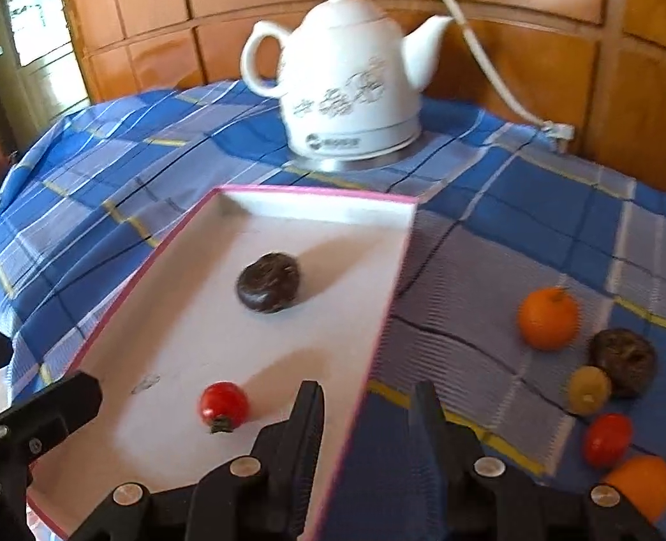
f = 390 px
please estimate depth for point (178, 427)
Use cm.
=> 20.7 cm
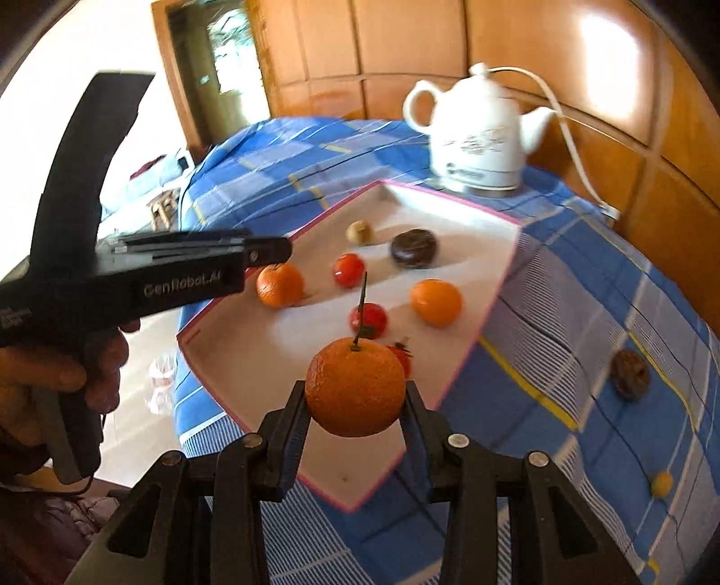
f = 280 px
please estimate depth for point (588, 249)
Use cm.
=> 25.0 cm
